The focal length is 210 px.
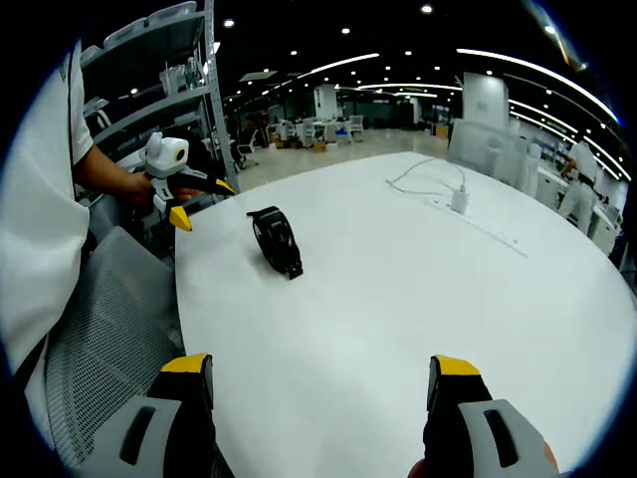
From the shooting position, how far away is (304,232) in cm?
39.2

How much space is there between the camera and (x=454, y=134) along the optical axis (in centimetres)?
82.7

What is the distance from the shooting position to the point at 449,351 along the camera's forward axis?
0.189 meters

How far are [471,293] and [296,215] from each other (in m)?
0.367

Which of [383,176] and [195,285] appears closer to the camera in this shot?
[195,285]

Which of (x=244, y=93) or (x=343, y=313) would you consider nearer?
(x=343, y=313)

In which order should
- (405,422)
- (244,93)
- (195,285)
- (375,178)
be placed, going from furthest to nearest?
(244,93)
(375,178)
(195,285)
(405,422)

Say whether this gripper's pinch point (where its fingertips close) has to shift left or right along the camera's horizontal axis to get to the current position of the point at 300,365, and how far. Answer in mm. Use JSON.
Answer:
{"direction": "left", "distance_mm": 26}

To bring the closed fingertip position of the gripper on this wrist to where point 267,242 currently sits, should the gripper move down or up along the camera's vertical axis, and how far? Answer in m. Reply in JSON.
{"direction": "up", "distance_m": 0.077}

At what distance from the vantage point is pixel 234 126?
4.271 meters

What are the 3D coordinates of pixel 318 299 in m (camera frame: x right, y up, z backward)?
(-0.004, -0.060, -0.270)

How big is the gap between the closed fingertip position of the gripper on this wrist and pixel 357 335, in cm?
11.0

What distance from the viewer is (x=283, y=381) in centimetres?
18.5

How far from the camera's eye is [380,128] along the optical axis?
15.526 feet

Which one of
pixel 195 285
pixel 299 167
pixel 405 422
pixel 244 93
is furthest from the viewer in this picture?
pixel 244 93

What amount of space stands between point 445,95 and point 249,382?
5877 mm

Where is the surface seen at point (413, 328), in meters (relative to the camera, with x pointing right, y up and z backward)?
(0.109, -0.089, -0.222)

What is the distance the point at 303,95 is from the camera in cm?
436.1

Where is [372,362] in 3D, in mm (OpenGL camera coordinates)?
(54, -116, -195)

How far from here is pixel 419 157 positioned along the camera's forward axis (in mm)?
838

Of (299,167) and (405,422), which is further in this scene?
(299,167)

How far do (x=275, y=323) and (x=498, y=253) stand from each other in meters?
0.417

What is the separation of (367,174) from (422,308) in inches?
20.18

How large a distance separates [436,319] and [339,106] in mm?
5663

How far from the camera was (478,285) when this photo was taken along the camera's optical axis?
0.257 meters

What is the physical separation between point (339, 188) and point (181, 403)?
556mm

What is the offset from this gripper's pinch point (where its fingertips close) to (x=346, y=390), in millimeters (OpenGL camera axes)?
(21, -74, -49)
